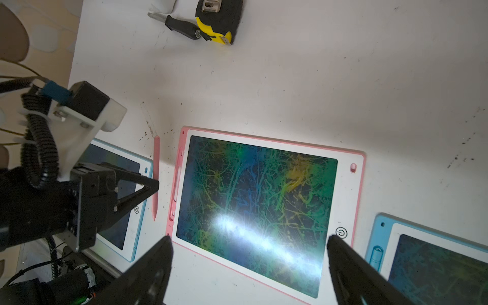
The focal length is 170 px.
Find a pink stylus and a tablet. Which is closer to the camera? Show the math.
Pink stylus: at (156, 138), depth ≈ 32.3 cm
Tablet: at (263, 196), depth ≈ 24.7 cm
Comparison: 24.7 < 32.3
Answer: tablet
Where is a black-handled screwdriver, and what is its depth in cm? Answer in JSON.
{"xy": [185, 28], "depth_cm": 29.5}
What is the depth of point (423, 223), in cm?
18.7
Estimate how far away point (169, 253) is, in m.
0.094
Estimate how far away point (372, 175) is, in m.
0.206
